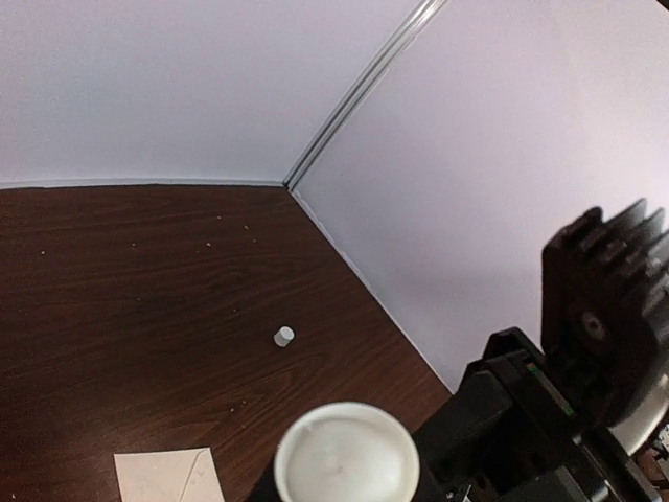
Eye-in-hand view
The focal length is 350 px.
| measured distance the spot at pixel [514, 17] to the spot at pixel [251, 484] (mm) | 871 |
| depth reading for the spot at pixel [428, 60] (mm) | 706 |
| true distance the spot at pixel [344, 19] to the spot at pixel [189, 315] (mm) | 625 |
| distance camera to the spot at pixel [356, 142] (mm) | 833 |
